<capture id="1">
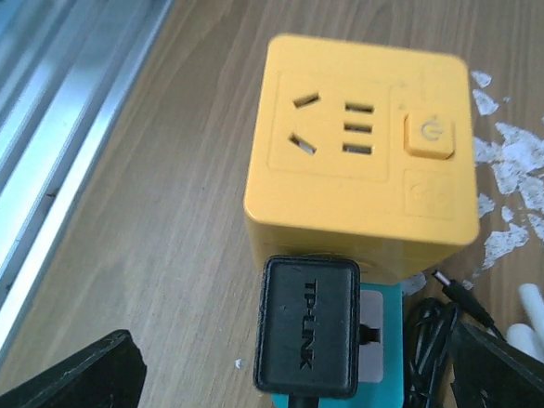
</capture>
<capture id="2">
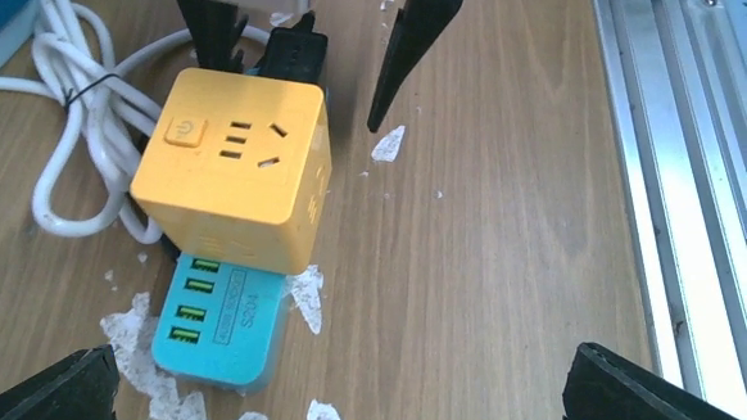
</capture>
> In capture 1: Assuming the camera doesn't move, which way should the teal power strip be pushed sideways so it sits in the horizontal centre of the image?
left
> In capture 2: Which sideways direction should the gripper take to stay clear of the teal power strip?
right
